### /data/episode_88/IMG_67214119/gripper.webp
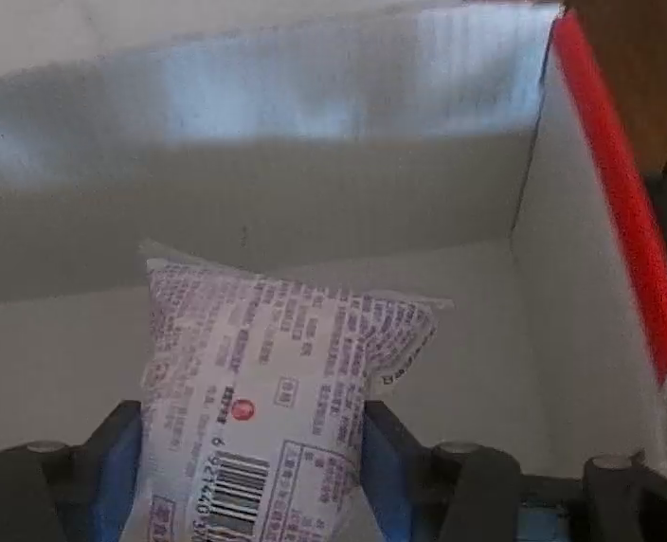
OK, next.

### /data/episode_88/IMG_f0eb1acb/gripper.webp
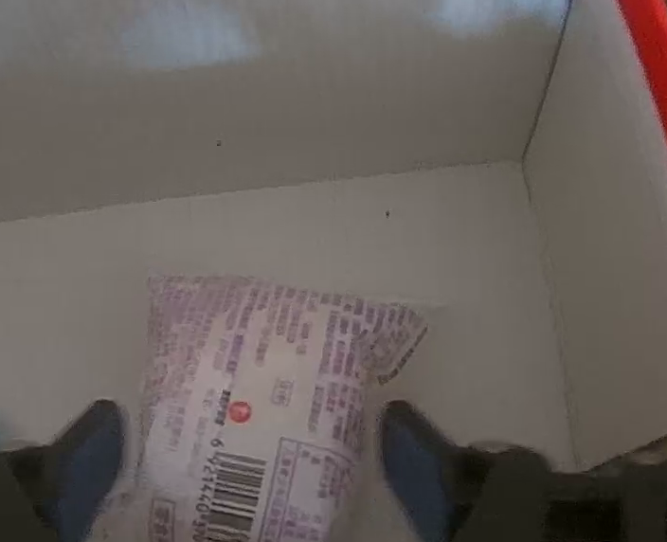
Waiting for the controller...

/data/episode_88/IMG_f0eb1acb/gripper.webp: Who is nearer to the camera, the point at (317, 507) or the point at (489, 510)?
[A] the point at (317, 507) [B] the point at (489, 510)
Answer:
B
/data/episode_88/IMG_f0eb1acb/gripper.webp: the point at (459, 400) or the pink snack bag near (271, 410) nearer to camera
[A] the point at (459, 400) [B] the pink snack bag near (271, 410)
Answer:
B
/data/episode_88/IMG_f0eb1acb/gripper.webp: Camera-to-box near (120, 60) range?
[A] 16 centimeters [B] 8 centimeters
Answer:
A
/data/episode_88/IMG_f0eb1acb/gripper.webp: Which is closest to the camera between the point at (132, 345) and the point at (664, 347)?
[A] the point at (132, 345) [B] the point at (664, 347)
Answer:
B
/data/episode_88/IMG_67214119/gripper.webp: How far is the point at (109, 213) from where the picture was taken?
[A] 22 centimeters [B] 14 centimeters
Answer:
A
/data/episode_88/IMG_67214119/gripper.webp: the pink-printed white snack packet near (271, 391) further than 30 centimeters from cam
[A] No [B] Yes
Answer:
A
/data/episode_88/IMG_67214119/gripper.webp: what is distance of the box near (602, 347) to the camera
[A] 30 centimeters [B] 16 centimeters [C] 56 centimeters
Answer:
B
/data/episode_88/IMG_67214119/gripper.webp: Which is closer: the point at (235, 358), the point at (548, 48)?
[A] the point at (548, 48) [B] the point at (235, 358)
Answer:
B
